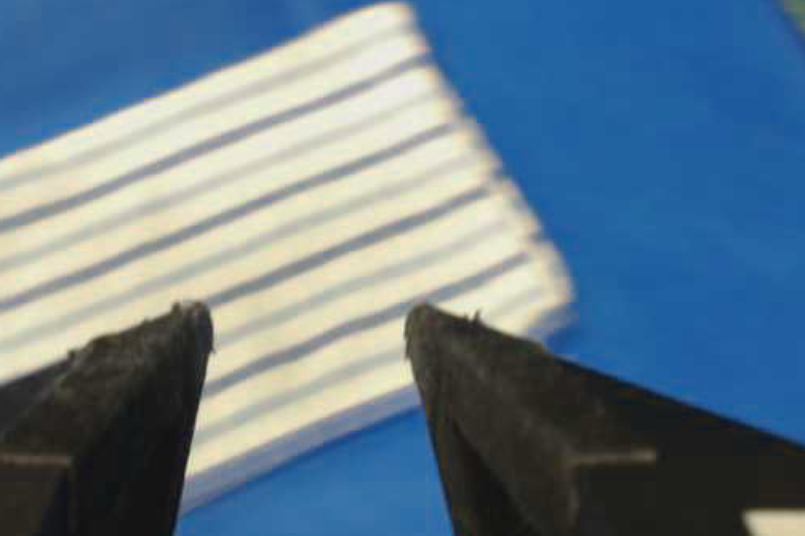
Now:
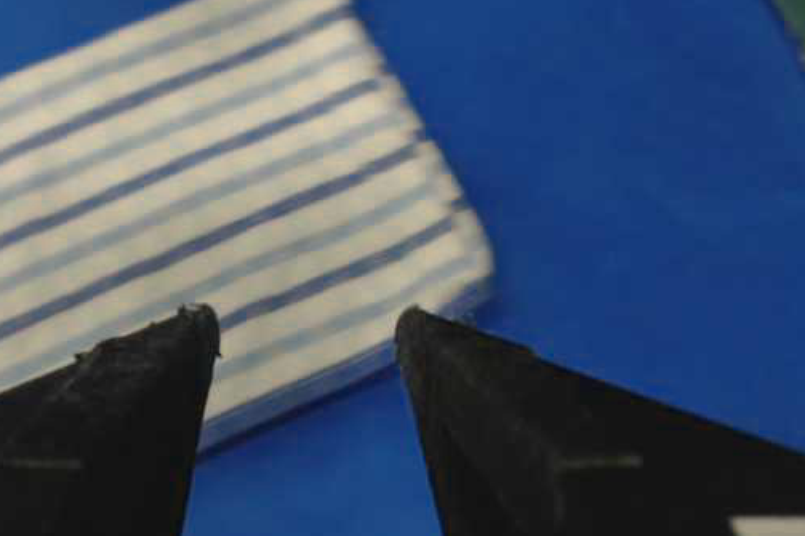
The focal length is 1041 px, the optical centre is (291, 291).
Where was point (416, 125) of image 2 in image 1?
[492, 165]
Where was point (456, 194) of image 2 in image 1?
[530, 229]
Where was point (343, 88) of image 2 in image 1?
[420, 131]
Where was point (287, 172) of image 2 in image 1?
[372, 205]
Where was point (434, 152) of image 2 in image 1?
[509, 191]
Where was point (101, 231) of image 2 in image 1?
[205, 254]
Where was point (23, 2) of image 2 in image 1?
[130, 46]
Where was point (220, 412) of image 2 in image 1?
[313, 419]
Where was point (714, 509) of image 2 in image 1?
on the gripper
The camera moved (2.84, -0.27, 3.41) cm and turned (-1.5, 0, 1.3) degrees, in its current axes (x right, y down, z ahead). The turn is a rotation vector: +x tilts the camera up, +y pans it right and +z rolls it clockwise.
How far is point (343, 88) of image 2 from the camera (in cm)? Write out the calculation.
Same point in image 1: (420, 131)
Lens distortion: small
With the camera's turn undone = (420, 131) rotated by (1.5, 0, -1.3) degrees = (417, 100)
Disparity in x = 417 - 343 = 74 px
Pixels from centre = 417 - 291 = 126 px
Depth = (focal length · move right - pixels from centre · move ahead) / disparity = (1041 · 2.84 - 126 · 3.41) / 74 = (2956.44 - 429.66) / 74 = 2526.78 / 74 = 34.1 cm
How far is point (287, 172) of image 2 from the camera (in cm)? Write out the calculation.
Same point in image 1: (372, 205)
Lens distortion: small
With the camera's turn undone = (372, 205) rotated by (1.5, 0, -1.3) degrees = (370, 176)
Disparity in x = 370 - 287 = 83 px
Pixels from centre = 370 - 291 = 79 px
Depth = (focal length · move right - pixels from centre · move ahead) / disparity = (1041 · 2.84 - 79 · 3.41) / 83 = (2956.44 - 269.39) / 83 = 2687.05 / 83 = 32.4 cm
